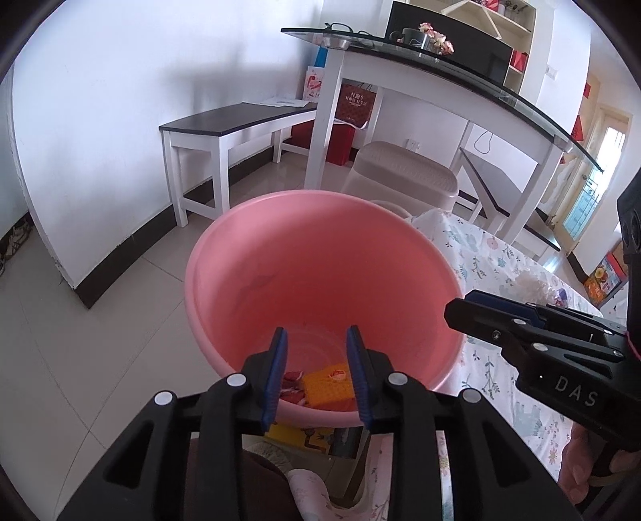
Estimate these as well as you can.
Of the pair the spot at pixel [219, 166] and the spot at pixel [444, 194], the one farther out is the spot at pixel [219, 166].
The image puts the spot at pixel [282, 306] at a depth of 343 millimetres.
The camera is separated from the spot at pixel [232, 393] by 70 millimetres.
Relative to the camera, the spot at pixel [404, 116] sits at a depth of 1408 millimetres.
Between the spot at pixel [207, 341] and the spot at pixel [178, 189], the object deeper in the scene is the spot at pixel [178, 189].
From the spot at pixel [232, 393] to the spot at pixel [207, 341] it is 66 millimetres.
